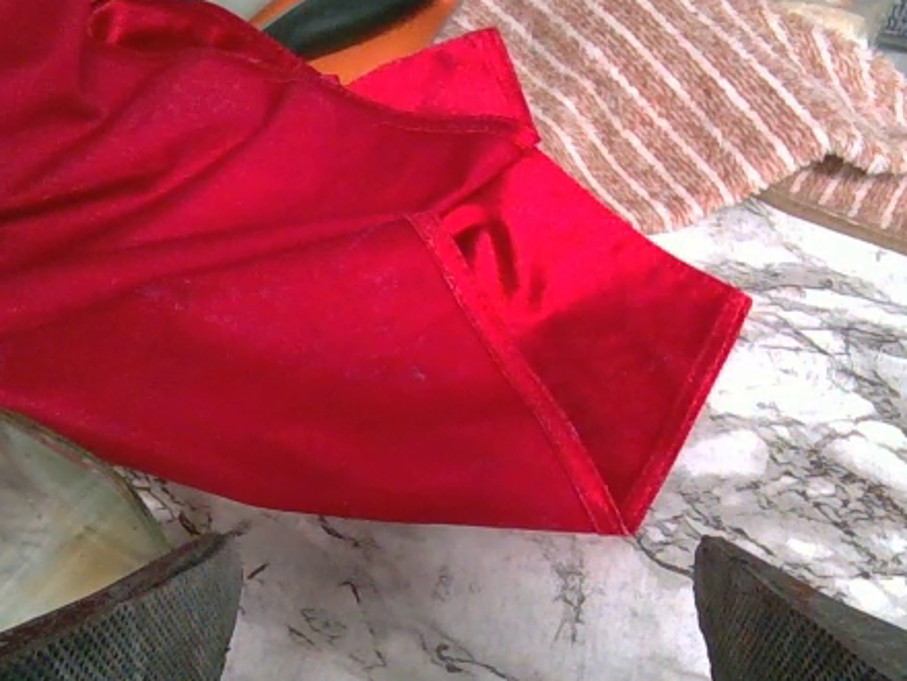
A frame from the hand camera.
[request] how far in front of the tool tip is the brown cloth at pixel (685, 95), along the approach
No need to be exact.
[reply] Approximately 22 centimetres.
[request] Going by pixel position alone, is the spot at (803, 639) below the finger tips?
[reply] Yes.
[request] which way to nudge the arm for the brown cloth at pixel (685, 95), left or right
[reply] Right, as far as I can tell.
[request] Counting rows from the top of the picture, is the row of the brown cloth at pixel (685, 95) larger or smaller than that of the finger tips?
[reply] The row number is smaller for the brown cloth at pixel (685, 95).
